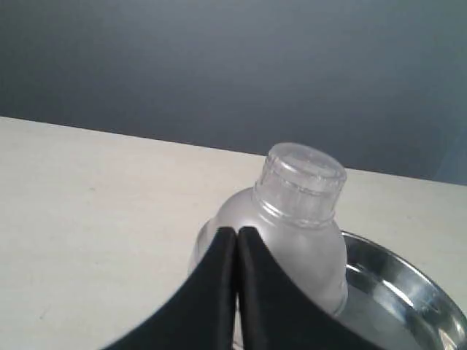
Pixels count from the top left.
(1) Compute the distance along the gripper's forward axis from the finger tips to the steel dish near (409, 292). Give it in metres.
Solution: Around 0.258m
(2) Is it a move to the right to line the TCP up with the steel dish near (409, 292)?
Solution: Yes
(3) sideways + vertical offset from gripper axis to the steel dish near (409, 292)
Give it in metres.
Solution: 0.215m right and 0.237m down
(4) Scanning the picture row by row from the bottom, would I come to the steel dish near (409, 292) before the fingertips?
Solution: Yes
